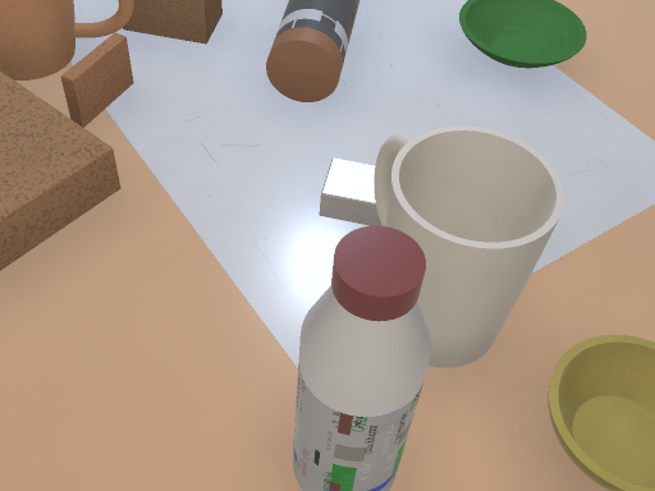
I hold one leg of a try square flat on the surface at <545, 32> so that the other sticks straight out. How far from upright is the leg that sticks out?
37°.
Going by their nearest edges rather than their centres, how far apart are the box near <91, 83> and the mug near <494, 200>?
0.198 meters.
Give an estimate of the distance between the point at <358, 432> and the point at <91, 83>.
0.309 meters.
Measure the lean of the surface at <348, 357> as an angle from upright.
21°.
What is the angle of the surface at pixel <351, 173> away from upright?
90°.
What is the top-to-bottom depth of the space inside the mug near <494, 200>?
0.096 meters.
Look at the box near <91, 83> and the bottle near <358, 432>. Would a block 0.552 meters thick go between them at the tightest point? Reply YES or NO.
NO.
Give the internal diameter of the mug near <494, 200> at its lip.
0.070 meters.
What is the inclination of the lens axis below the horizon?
49°.
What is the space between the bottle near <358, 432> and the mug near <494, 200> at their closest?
0.037 meters.
